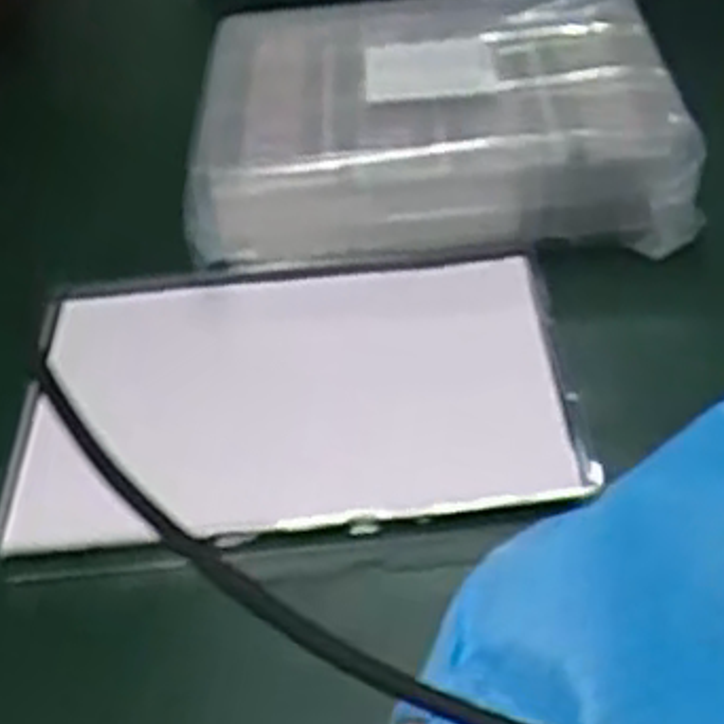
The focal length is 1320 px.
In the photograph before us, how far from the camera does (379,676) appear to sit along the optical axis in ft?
0.94

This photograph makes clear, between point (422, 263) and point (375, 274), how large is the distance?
0.096 feet

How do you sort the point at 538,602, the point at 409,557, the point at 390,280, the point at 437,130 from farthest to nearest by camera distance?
the point at 437,130 > the point at 390,280 > the point at 409,557 > the point at 538,602

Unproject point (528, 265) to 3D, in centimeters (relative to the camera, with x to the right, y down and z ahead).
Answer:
(7.1, -4.1, 56.3)

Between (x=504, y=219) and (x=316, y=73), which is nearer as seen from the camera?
(x=504, y=219)

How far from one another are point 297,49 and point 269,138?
79 millimetres

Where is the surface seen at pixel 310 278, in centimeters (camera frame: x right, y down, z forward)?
(-2.2, -3.6, 57.5)

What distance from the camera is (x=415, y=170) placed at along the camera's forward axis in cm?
56.3

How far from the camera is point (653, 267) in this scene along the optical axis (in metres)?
0.58

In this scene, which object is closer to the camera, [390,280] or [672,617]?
[672,617]

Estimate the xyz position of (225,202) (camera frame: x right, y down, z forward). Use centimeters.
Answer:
(-5.9, -6.9, 57.7)

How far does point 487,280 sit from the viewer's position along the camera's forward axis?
1.830 feet

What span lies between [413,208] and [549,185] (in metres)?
0.06

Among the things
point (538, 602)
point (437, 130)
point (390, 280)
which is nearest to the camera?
point (538, 602)

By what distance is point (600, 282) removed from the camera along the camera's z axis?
58.9 cm

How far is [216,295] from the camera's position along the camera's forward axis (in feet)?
1.88

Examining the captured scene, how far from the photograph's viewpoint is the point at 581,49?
0.65m

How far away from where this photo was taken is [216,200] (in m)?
0.58

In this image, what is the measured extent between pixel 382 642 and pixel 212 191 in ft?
0.70

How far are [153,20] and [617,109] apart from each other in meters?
0.64

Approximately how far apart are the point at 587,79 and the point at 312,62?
143 mm

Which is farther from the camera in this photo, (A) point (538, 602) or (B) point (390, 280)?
(B) point (390, 280)

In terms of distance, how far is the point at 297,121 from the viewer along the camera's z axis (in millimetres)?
631
